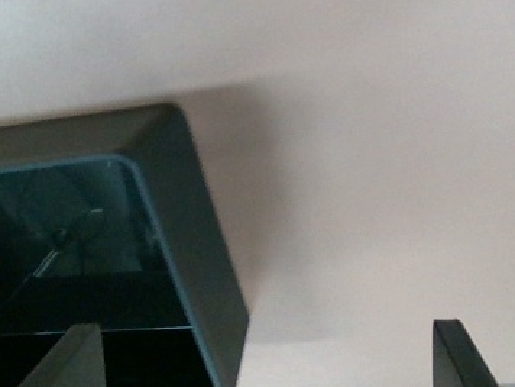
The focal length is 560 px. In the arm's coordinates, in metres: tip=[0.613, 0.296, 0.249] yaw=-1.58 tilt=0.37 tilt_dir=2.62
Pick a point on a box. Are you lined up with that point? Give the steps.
Box: at (194, 264)
Where the gripper would land: (355, 62)
Offset right in the image ≈ -0.094 m
Offset up in the image ≈ -0.115 m
Image right, in the arm's axes = (cos(yaw), sin(yaw)) = (cos(-1.58), sin(-1.58)) = (-0.009, -1.000)
Image up, in the arm's axes = (-sin(yaw), cos(yaw)) = (1.000, -0.009)
Move = offset right × image right + offset up × image up = -0.094 × (-0.009, -1.000) + (-0.115) × (1.000, -0.009) = (-0.114, 0.095) m
Target = tip + move = (0.613, 0.296) + (-0.114, 0.095) = (0.499, 0.391) m
Length of the move = √((-0.114)² + 0.095²) = 0.148 m
Lined up (within 0.02 m)? 0.148 ≥ 0.02, so no
